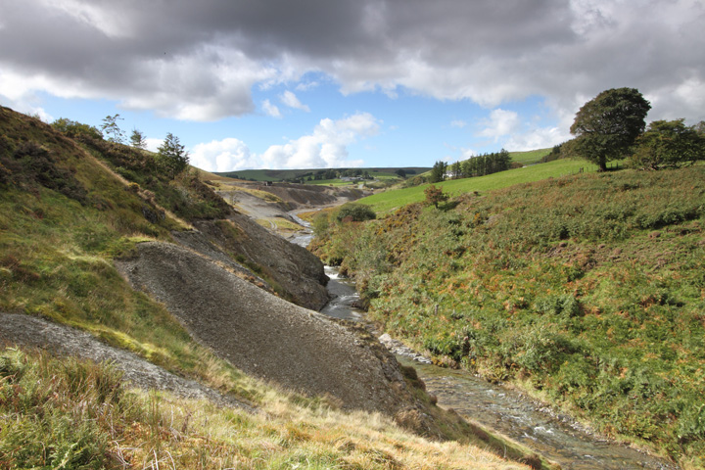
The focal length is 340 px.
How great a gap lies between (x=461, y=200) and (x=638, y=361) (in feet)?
105

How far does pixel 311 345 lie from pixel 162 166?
27950mm

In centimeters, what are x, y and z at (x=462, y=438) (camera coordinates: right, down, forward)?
(443, 817, 1383)

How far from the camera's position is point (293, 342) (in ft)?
52.4

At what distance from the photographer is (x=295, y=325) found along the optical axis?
17000mm

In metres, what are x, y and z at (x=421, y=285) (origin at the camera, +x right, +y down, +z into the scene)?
(6.33, 4.62, 31.53)

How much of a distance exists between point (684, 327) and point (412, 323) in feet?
51.9

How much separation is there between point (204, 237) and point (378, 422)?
21031mm

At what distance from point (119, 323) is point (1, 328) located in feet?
11.6

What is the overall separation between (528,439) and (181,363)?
15.1m

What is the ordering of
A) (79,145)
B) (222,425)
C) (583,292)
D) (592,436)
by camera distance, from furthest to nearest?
(79,145) > (583,292) > (592,436) > (222,425)

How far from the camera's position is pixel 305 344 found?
16.1m

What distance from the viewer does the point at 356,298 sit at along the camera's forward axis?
37.8 meters

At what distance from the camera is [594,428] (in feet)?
51.4

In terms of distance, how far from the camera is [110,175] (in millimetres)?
25000

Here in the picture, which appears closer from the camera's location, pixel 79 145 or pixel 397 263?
pixel 79 145

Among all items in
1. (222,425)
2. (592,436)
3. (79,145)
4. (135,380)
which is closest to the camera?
(222,425)

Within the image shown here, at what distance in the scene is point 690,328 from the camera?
1723cm

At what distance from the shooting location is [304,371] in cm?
1465

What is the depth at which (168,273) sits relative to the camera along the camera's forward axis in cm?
1709

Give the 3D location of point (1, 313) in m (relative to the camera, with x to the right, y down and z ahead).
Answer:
(-9.70, 2.18, 9.51)

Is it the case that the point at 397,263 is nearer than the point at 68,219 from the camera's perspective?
No

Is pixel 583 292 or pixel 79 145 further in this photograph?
pixel 79 145
